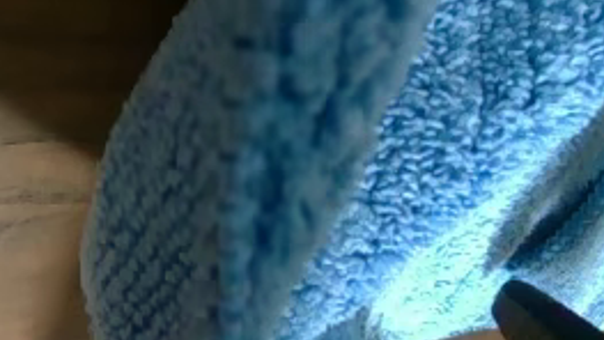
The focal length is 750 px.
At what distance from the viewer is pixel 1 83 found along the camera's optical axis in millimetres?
84

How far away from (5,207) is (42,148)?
11 millimetres

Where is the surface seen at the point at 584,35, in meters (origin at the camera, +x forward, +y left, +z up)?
(0.131, -0.046, 0.022)

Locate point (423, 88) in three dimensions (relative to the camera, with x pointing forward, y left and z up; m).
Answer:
(0.129, -0.020, 0.014)

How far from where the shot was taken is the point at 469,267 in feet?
0.62

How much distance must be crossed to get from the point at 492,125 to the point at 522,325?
6.0 centimetres

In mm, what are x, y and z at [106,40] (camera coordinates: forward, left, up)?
(88, 24, 16)

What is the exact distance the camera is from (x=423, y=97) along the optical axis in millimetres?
130

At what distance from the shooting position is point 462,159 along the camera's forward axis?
0.451ft

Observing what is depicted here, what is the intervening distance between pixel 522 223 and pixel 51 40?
134 mm

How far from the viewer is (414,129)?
13.2 cm

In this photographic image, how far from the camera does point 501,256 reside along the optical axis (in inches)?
7.62

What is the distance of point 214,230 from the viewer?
7.7 cm

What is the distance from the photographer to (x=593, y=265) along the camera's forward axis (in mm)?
211

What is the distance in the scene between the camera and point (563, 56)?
132mm
